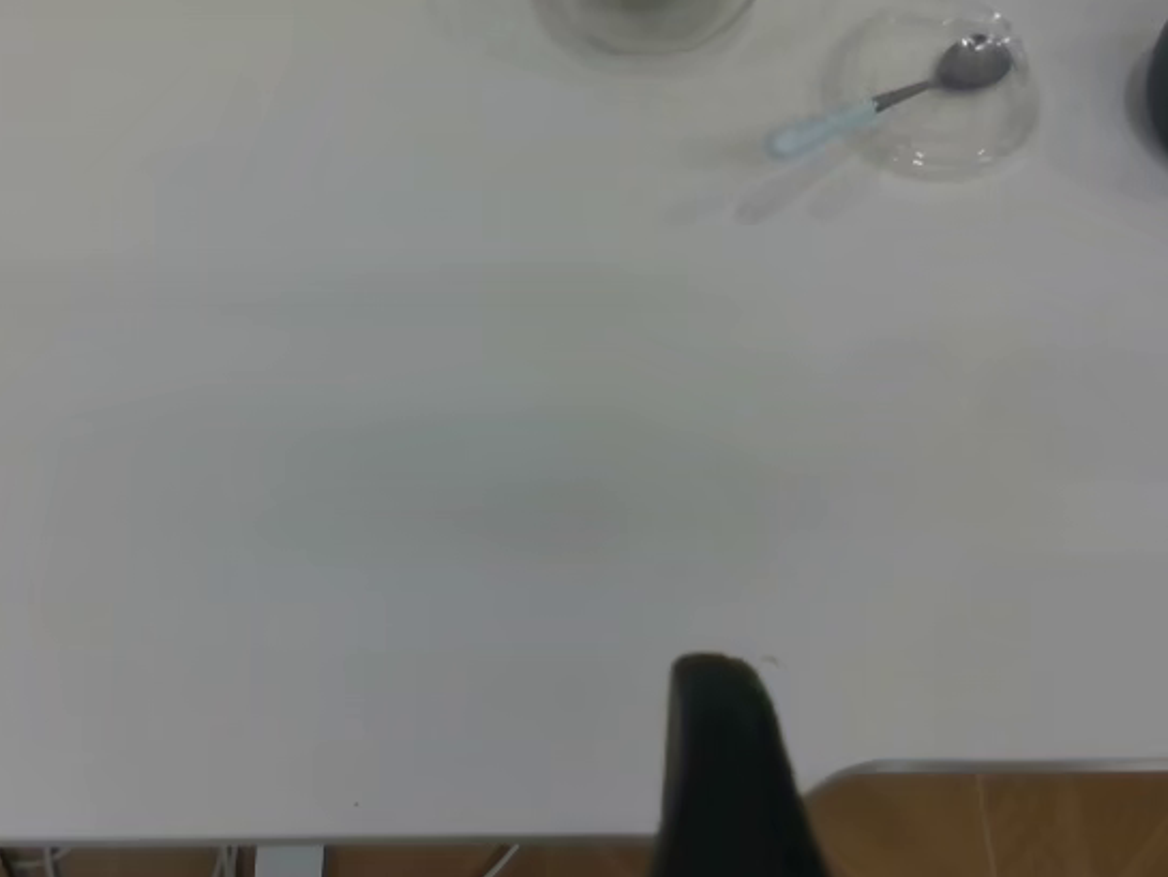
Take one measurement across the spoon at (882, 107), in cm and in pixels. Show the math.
Real span ≈ 11.6 cm
Edge pixels: (783, 157), (1008, 46)
Apparent span = sqrt((1008 - 783)^2 + (157 - 46)^2) = 251 px
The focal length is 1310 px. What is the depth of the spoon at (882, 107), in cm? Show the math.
Depth = focal length * real span / apparent span = 1310 * 11.6 / 251 = 60.5 cm
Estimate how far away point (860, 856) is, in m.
1.276
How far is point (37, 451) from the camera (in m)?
0.505
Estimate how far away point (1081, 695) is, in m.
0.463
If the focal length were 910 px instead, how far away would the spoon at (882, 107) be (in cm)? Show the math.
Depth = focal length * real span / apparent span = 910 * 11.6 / 251 = 42.1 cm
